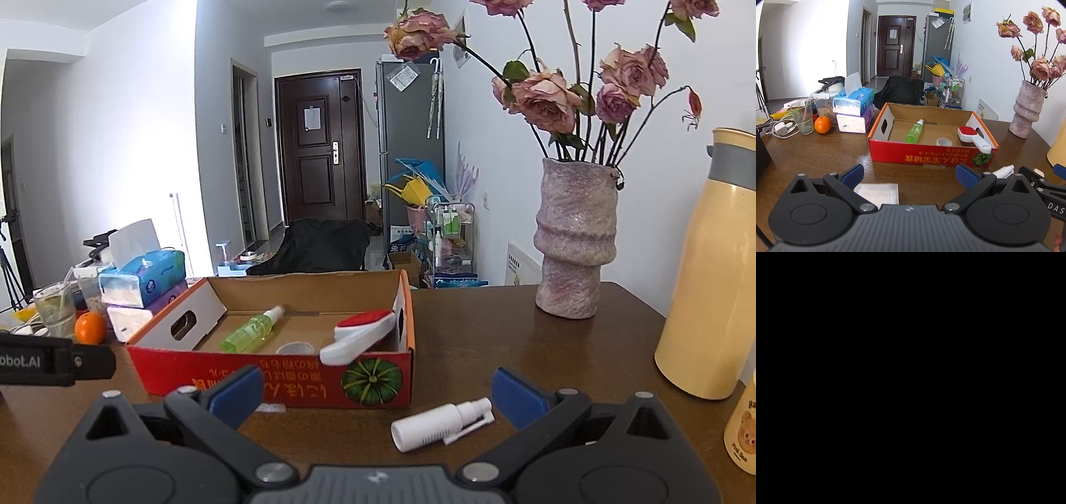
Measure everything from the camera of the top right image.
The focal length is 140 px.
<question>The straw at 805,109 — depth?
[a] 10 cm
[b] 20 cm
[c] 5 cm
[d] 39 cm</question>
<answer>d</answer>
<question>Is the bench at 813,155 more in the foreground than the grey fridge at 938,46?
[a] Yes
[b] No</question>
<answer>a</answer>
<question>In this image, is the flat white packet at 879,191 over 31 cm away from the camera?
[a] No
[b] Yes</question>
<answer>a</answer>
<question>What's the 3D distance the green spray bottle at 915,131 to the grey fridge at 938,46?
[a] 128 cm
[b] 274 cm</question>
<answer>b</answer>
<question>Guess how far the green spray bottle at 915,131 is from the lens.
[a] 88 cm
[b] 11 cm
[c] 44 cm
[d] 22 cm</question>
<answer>c</answer>
